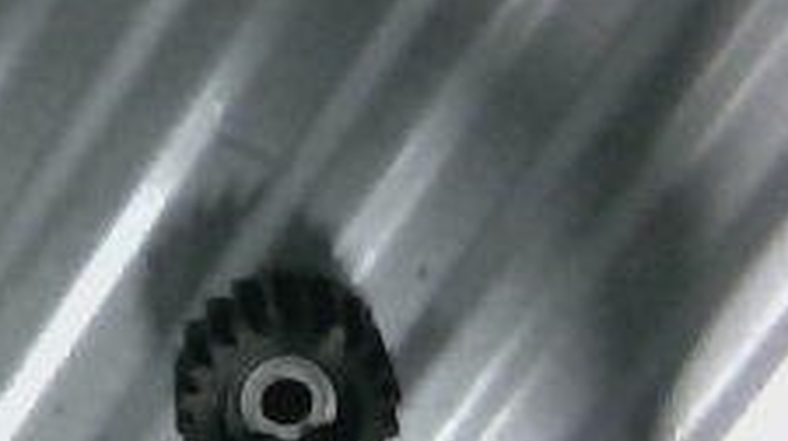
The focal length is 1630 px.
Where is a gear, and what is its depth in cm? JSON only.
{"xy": [285, 386], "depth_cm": 15.3}
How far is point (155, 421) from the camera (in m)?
0.163
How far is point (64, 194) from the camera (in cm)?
15.9
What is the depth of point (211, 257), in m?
0.160
